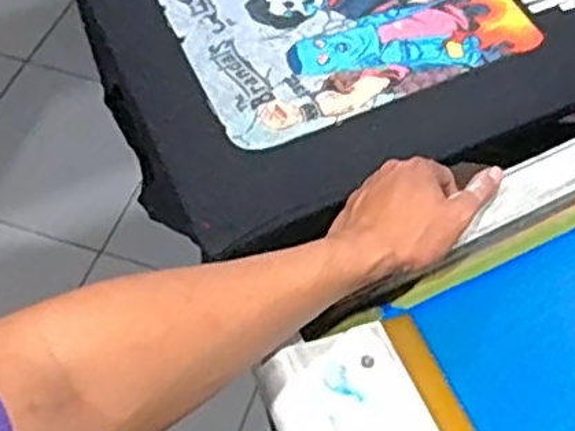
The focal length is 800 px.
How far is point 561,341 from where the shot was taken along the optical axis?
58.7cm

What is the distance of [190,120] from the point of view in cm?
71.6

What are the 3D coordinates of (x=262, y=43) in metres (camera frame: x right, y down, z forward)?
(-0.023, -0.162, 0.750)

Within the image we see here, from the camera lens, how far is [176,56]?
0.747m

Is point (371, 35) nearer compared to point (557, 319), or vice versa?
point (557, 319)

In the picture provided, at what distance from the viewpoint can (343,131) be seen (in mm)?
691

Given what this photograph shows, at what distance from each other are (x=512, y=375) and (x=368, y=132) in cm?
23.8

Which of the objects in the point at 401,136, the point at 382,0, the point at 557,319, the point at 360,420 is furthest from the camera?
the point at 382,0

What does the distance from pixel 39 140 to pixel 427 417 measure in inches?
59.33

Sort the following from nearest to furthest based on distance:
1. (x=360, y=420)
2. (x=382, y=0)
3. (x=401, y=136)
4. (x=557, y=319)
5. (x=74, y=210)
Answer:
(x=360, y=420)
(x=557, y=319)
(x=401, y=136)
(x=382, y=0)
(x=74, y=210)

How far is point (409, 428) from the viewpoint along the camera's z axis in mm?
533

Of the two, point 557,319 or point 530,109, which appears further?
point 530,109

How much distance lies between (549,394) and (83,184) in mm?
1401

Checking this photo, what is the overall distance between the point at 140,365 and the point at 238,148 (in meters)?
0.320

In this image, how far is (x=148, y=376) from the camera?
40.3 centimetres

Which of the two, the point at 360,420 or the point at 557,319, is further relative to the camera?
the point at 557,319

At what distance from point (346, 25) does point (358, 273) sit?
322 millimetres

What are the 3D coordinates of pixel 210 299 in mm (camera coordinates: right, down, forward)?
(-40, 44, 442)

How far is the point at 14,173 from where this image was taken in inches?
72.31

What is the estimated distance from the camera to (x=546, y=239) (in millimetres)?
620

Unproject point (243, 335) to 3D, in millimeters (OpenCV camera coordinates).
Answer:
(-23, 64, 449)

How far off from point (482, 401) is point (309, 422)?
13.3 centimetres

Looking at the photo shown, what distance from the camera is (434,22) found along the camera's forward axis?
758mm
